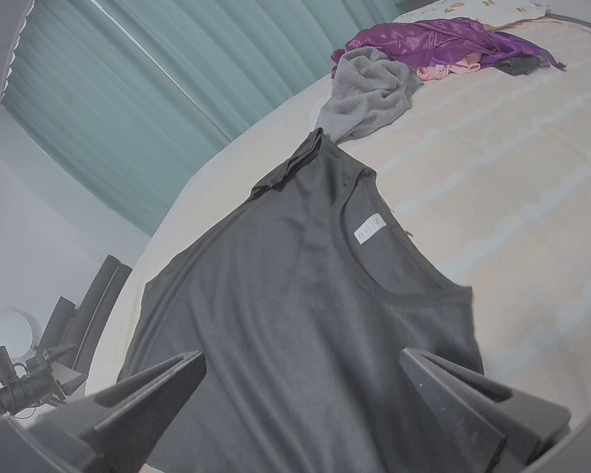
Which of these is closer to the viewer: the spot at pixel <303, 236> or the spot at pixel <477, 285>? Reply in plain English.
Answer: That's the spot at pixel <477, 285>.
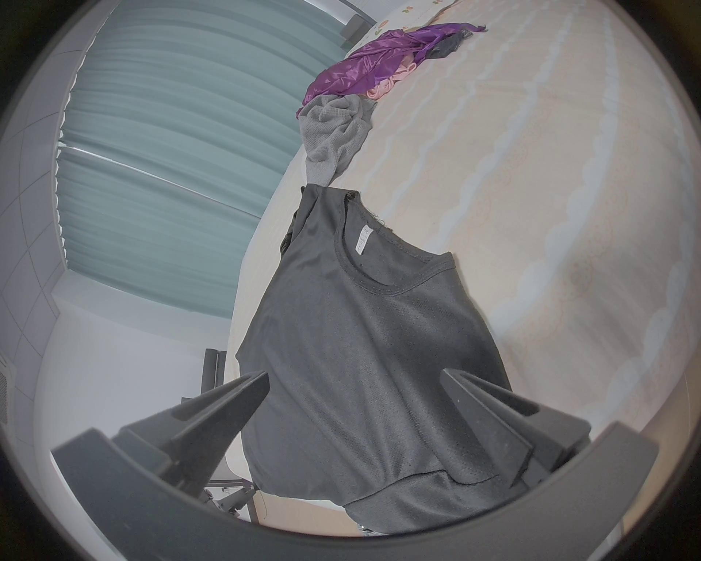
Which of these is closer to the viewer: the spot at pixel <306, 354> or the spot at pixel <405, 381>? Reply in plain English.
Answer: That's the spot at pixel <405, 381>.
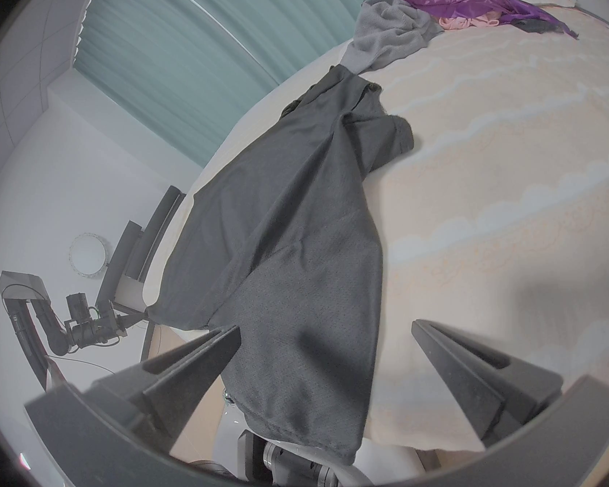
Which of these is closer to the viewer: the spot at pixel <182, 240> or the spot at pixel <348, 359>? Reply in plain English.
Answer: That's the spot at pixel <348, 359>.
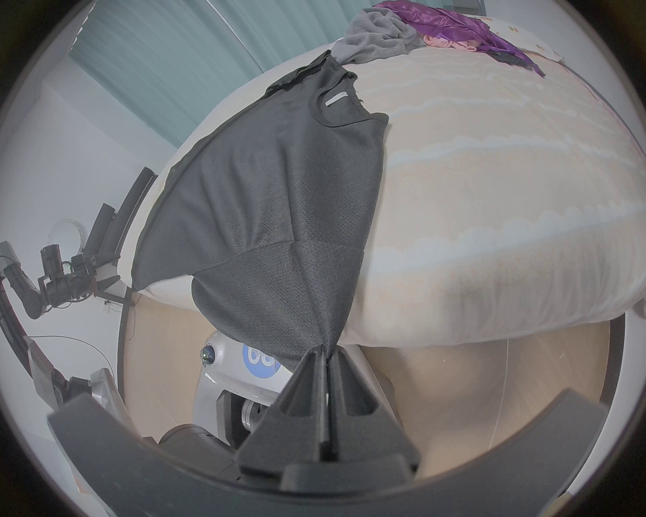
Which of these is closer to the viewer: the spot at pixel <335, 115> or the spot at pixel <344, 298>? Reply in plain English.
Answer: That's the spot at pixel <344, 298>.
